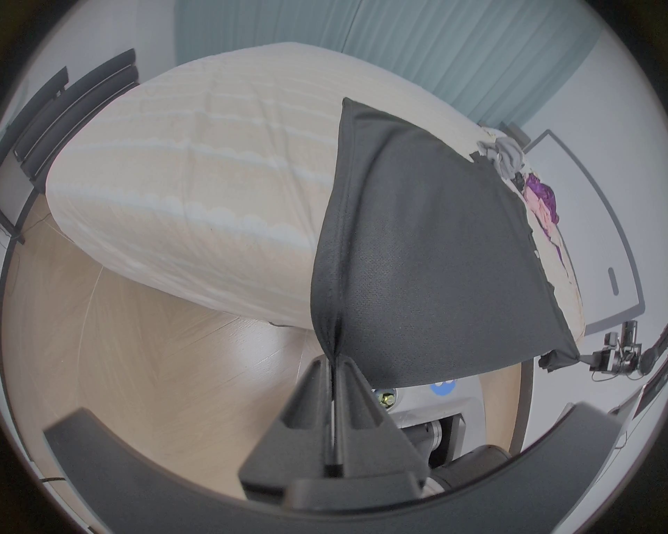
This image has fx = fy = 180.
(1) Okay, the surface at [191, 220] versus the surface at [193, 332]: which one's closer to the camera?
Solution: surface at [191, 220]
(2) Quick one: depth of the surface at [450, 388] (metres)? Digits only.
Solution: 0.294
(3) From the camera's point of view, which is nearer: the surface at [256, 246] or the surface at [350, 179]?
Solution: surface at [256, 246]
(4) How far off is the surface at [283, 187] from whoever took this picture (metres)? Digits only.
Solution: 0.158
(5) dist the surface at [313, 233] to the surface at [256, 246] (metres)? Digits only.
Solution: 0.051
